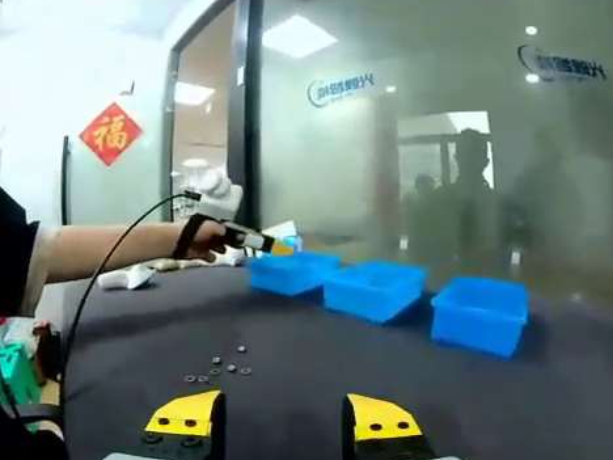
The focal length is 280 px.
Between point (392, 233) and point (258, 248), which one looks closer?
point (258, 248)

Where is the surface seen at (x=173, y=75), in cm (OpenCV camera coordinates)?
(-94.3, -118.8, 165.7)

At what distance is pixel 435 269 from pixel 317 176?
0.443 meters

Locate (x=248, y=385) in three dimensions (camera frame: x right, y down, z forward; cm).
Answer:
(-5.0, 13.5, 21.1)

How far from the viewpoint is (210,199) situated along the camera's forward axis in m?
0.426

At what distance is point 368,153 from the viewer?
72.1cm

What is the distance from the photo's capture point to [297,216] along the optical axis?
0.918 metres

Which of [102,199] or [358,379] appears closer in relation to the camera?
[358,379]

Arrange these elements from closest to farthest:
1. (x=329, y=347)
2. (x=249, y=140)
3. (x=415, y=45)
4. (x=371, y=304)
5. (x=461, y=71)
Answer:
(x=329, y=347), (x=371, y=304), (x=461, y=71), (x=415, y=45), (x=249, y=140)

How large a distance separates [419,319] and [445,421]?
219 millimetres

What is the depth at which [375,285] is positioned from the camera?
1.661ft

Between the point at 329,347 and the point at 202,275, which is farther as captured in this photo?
the point at 202,275

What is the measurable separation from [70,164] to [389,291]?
73.95 inches

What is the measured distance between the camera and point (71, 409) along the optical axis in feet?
0.423

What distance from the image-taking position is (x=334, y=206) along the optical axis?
32.00 inches

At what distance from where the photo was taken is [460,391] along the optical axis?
0.613ft

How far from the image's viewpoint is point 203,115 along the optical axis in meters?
1.478

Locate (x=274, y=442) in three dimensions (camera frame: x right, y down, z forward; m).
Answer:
(-0.019, 0.140, 0.144)

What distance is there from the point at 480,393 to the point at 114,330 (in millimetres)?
437

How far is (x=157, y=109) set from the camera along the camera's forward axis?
1.610 meters

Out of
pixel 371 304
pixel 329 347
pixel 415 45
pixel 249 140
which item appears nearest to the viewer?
pixel 329 347

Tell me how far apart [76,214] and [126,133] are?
620mm

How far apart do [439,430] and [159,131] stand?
2035 mm
